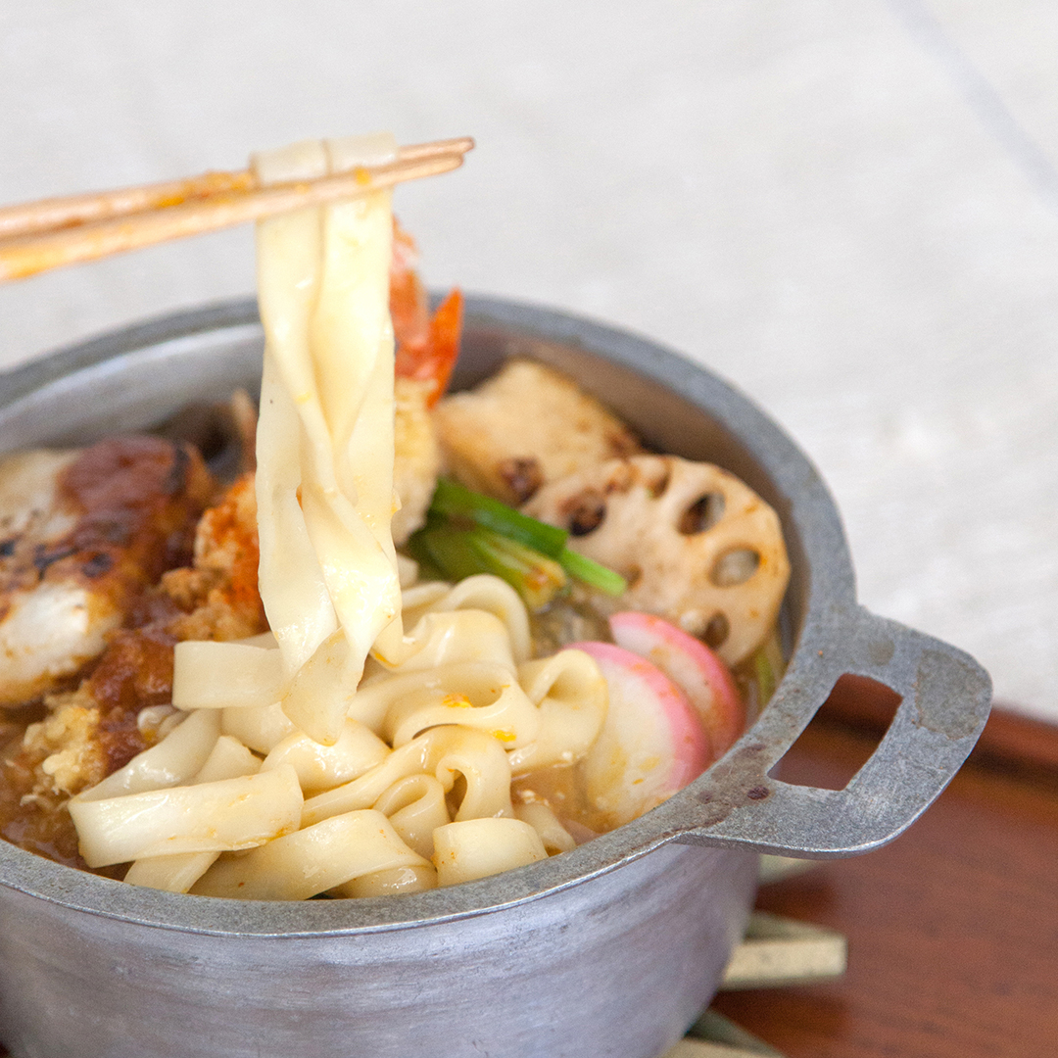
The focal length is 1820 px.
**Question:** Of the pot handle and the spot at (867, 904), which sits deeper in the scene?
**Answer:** spot at (867, 904)

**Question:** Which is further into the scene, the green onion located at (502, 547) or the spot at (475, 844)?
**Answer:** green onion located at (502, 547)

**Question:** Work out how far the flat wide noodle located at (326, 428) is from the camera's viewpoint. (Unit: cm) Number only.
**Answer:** 31.6

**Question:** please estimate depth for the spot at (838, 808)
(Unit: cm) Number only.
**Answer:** 30.9

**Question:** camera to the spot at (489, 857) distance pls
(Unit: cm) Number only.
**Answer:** 31.4

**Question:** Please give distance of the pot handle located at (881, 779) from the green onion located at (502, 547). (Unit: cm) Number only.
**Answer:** 11.0

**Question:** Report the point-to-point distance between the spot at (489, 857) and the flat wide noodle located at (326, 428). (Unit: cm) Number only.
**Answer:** 7.9

